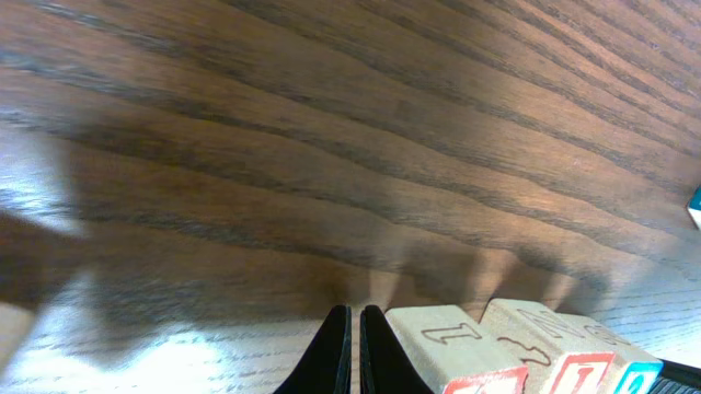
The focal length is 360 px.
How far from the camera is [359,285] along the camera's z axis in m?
0.101

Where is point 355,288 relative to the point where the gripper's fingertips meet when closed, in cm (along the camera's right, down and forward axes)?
(0.1, -0.8, 0.5)

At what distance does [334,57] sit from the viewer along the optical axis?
78 mm

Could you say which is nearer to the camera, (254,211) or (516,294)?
(254,211)

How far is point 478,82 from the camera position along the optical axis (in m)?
0.097

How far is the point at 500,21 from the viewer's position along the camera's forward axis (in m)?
0.093

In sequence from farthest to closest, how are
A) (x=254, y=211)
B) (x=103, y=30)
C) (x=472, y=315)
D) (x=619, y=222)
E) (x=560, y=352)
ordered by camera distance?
1. (x=619, y=222)
2. (x=472, y=315)
3. (x=560, y=352)
4. (x=254, y=211)
5. (x=103, y=30)

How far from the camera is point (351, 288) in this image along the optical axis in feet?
0.328

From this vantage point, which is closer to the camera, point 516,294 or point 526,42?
point 526,42

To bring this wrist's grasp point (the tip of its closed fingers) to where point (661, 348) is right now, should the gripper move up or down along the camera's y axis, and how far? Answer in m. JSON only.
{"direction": "down", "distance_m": 0.058}

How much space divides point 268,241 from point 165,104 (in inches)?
1.45

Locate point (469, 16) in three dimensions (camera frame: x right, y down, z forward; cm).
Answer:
(2.9, -4.6, 8.9)

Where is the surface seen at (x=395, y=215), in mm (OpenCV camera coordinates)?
(12, 5, 99)

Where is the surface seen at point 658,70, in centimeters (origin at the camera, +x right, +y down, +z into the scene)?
(11.1, -4.6, 12.9)

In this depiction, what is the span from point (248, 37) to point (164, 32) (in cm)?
1.5

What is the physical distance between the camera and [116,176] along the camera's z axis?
0.223 ft

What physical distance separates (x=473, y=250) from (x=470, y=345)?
31 mm

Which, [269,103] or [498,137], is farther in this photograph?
[498,137]

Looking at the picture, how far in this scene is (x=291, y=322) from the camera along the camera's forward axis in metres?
0.095

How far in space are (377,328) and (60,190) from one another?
0.067 m

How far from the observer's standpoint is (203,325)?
85 millimetres

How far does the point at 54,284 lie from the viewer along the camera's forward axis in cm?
6.9

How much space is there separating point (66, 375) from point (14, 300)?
2.0 centimetres

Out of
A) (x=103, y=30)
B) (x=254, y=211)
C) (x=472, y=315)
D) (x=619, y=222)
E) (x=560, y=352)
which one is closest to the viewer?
(x=103, y=30)

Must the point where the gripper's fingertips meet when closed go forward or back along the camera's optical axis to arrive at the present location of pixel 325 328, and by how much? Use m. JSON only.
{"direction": "back", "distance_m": 0.018}

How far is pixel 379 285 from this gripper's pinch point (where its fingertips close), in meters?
0.015

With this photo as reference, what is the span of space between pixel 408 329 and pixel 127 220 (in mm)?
74
